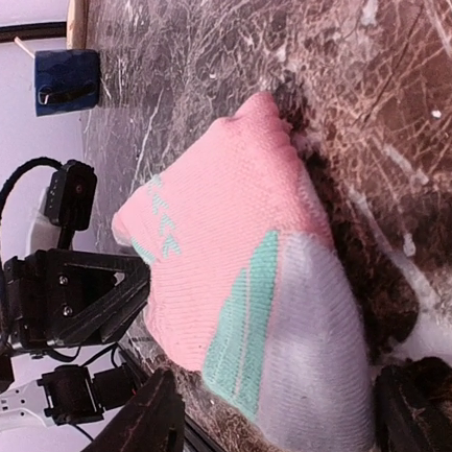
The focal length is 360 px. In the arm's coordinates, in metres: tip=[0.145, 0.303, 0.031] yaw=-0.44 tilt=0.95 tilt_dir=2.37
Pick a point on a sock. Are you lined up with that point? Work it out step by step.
Sock: pixel (252, 308)
Spot straight below the gripper: (308, 365)
Gap right in the picture ≈ -0.026 m
Gap up in the picture ≈ 0.006 m
Picture right, in the arm's axes = (cos(yaw), sin(yaw)) = (cos(-0.44), sin(-0.44)) = (0.905, -0.426)
Picture up, in the arm's axes = (-sin(yaw), cos(yaw)) = (0.426, 0.905)
Move = gap right * picture right + gap up * picture up = -0.026 * (0.905, -0.426) + 0.006 * (0.426, 0.905) = (-0.021, 0.017) m
Goal = tip + move = (0.145, 0.303) + (-0.021, 0.017) = (0.124, 0.320) m
Length of the move = sqrt((-0.021)^2 + 0.017^2) = 0.027 m
Lined up (within 0.02 m)? 0.027 >= 0.02, so no
